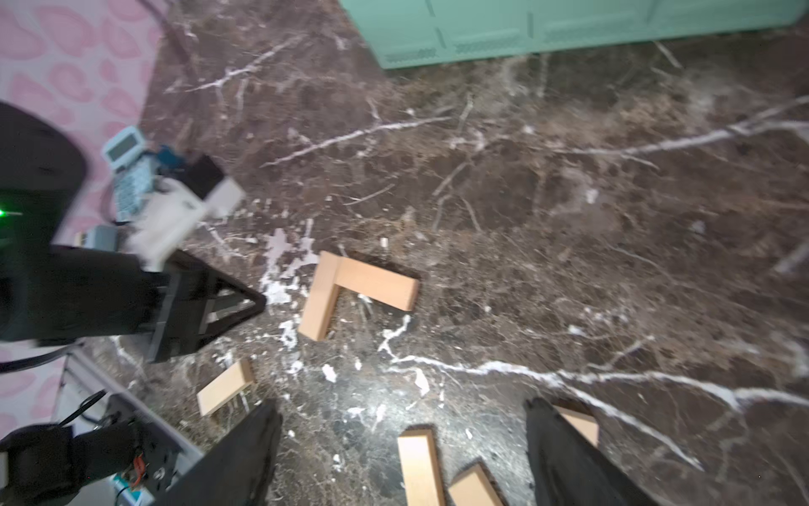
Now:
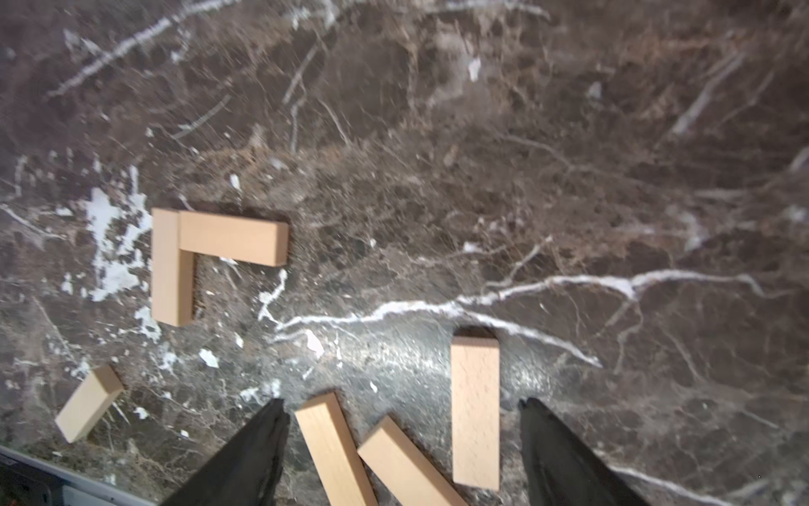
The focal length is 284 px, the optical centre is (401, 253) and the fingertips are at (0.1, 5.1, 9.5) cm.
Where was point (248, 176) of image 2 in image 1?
[395, 240]
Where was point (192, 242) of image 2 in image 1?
[345, 280]
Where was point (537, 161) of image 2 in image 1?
[642, 271]
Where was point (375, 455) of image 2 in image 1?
[465, 499]
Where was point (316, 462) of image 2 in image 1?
[408, 491]
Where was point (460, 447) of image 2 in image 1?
out of view
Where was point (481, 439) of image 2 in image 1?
out of view
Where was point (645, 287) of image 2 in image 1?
[750, 402]
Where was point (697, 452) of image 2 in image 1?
out of view
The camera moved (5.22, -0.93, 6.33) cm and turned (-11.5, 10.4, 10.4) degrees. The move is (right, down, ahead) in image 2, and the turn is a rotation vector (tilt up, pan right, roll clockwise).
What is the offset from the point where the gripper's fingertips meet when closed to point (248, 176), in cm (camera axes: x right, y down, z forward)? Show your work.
In image 1: (395, 240)
Lens distortion: small
With the camera's turn undone = (395, 240) rotated by (11.5, -10.4, -10.4) degrees = (334, 187)
Shift in x = 334 − 248 = 86 px
Pixels from centre = 334 − 401 = -67 px
Depth = (focal length × move right − pixels from centre × move ahead) / shift = (284 × 5.22 − (-67) × 6.33) / 86 = (1482.48 − (-424.11)) / 86 = 1906.59 / 86 = 22.2 cm
Right of the camera ≈ -12.0 cm
Down from the camera ≈ -5.6 cm
Offset = (right, down, depth) − fingertips = (-12.0, -5.6, 22.2) − (0.1, 5.1, 9.5) = (-12.1, -10.7, 12.7) cm
Between the fingers? no
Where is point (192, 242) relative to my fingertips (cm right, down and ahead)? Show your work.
In image 1: (345, 280)
Lens distortion: small
With the camera's turn undone = (345, 280) rotated by (11.5, -10.4, -10.4) degrees = (290, 238)
Shift in x = 290 − 192 = 98 px
Pixels from centre = 290 − 401 = -111 px
Depth = (focal length × move right − pixels from centre × move ahead) / shift = (284 × 5.22 − (-111) × 6.33) / 98 = (1482.48 − (-702.63)) / 98 = 2185.11 / 98 = 22.3 cm
Right of the camera = (x − centre x) × depth / focal length = (192 − 401) × 22.3 / 284 = -16.4 cm
Down from the camera = (y − centre y) × depth / focal length = (242 − 253) × 22.3 / 284 = -0.9 cm
Offset = (right, down, depth) − fingertips = (-16.4, -0.9, 22.3) − (0.1, 5.1, 9.5) = (-16.5, -6.0, 12.8) cm
Between the fingers? no
